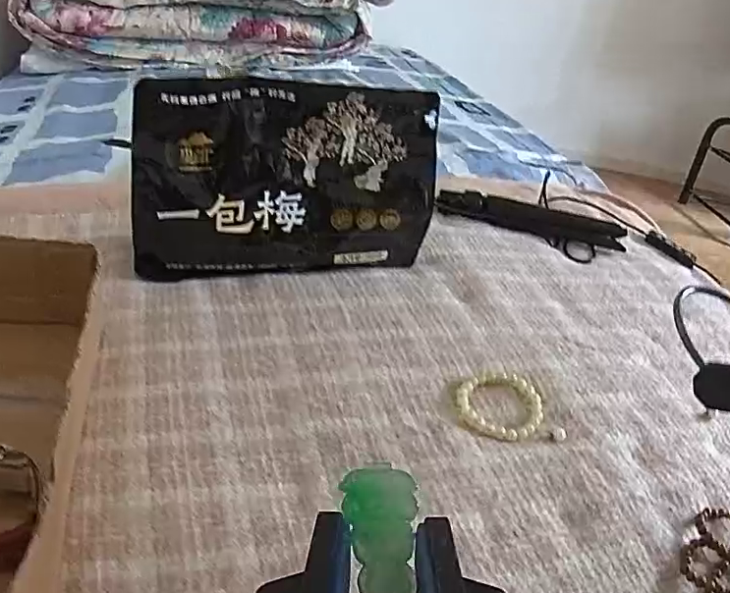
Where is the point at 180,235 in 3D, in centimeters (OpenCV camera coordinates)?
(-13.3, -4.7, 42.4)

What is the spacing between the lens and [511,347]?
43.8 centimetres

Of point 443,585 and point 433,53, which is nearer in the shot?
point 443,585

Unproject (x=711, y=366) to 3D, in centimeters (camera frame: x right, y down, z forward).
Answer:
(12.9, 2.2, 19.8)

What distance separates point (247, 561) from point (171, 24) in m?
1.055

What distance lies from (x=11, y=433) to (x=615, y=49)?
2088mm

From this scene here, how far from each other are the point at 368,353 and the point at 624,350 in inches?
8.52

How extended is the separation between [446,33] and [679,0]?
2.973 ft

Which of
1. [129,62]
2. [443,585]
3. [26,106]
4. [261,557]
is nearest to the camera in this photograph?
[443,585]

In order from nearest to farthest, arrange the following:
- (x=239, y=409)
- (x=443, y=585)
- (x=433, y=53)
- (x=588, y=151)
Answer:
(x=443, y=585) → (x=239, y=409) → (x=433, y=53) → (x=588, y=151)

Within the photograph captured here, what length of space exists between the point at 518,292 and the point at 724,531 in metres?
0.265

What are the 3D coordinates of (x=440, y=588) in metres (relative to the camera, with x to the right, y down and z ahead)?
(0.012, 0.048, 0.091)

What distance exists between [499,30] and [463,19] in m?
0.130

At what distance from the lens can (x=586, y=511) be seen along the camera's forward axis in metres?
0.314

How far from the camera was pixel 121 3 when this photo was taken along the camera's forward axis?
97.2 cm

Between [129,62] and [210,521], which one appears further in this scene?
[129,62]

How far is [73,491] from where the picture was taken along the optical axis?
270 mm

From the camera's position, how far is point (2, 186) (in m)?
0.572

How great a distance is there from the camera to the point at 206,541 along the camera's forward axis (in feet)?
0.857

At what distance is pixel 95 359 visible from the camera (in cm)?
34.3

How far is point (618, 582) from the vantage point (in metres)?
0.274

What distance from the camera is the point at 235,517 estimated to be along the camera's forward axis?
0.275 metres

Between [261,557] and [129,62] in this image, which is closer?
[261,557]
